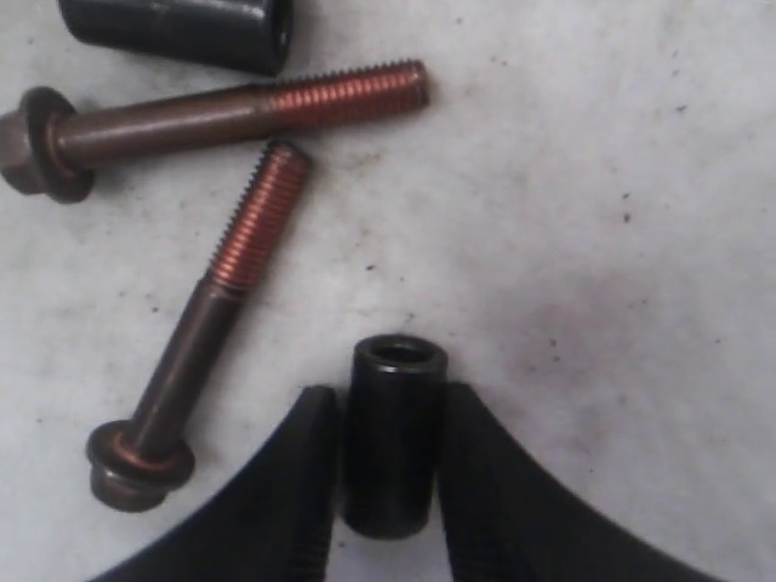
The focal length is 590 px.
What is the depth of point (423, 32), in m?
0.102
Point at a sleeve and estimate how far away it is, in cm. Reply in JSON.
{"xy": [394, 437], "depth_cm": 10.4}
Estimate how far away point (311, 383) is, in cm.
11.8
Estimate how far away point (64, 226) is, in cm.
11.4
